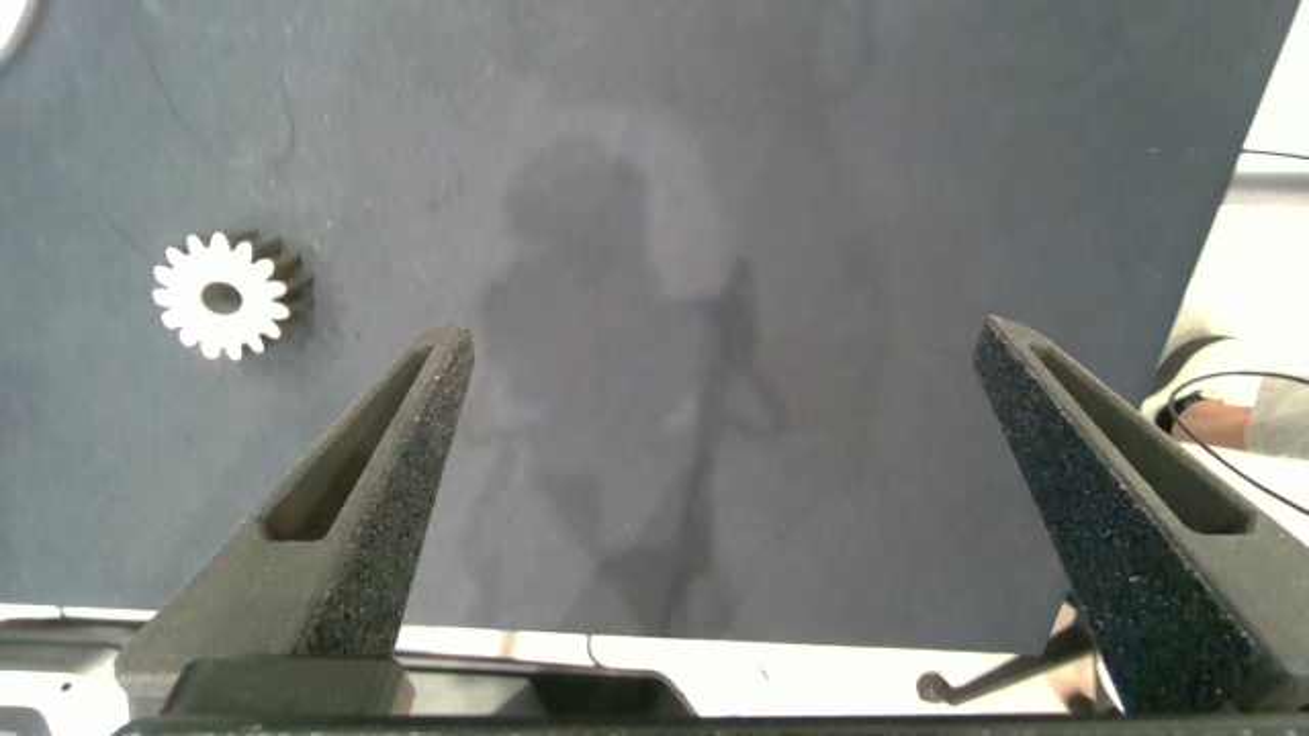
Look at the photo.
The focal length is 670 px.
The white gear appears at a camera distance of 26.8 cm.
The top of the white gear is 3.3 cm above the table.
